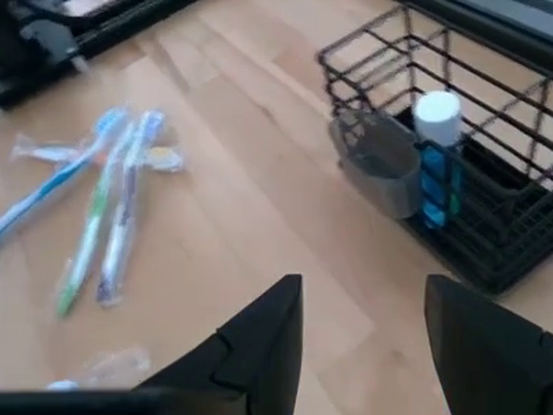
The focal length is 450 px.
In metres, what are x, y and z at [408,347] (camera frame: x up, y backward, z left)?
(-0.081, -0.249, -0.076)

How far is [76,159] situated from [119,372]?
219mm

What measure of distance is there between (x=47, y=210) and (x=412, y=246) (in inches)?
12.44

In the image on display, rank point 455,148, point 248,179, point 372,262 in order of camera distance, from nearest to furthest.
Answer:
point 455,148
point 372,262
point 248,179

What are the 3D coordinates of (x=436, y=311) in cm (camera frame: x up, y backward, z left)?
(-2.3, -9.5, -3.5)

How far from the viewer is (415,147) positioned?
0.219 metres

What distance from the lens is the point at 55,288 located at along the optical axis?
357 mm

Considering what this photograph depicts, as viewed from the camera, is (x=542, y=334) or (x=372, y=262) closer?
(x=542, y=334)

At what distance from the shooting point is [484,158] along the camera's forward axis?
11.84 inches

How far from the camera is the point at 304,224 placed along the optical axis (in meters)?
0.324

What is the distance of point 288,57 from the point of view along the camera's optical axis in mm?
458

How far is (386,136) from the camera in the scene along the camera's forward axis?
23.1 centimetres

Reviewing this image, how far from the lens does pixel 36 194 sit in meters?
0.415

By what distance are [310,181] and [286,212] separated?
1.26 inches

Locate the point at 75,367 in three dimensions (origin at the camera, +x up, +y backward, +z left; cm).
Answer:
(-10.6, -30.9, 13.1)

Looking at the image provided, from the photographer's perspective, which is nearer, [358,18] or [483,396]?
[483,396]

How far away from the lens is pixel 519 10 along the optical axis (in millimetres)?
1716

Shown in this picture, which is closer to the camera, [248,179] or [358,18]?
[248,179]

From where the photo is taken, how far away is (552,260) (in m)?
0.252

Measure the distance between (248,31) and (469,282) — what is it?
379 millimetres

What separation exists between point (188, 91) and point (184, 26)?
0.439ft

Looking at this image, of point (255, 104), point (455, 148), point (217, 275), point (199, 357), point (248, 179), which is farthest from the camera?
point (255, 104)

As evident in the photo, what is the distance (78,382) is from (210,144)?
0.212 m
